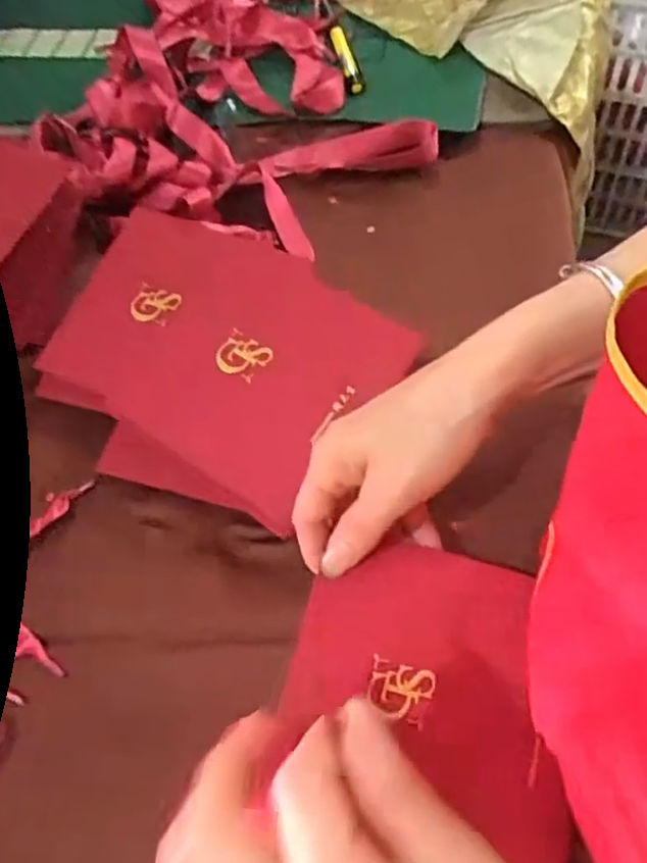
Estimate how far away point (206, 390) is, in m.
0.397
